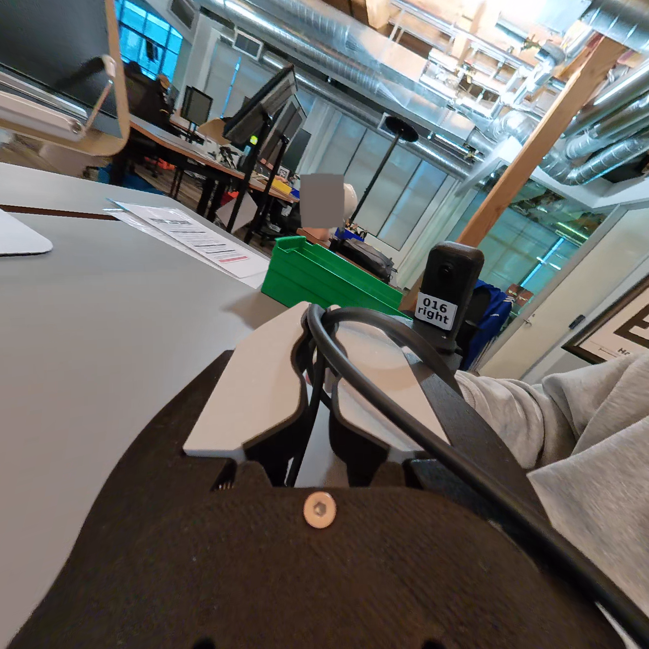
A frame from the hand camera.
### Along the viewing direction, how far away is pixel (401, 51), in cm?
That's 372.7 cm.

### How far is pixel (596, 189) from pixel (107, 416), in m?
4.992 m

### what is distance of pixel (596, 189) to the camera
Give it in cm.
The camera is 333.5 cm from pixel (596, 189).

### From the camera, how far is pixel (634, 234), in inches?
About 105.2 in.

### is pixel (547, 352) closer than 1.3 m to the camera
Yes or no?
No.

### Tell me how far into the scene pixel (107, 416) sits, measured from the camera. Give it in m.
Maybe 0.192 m.

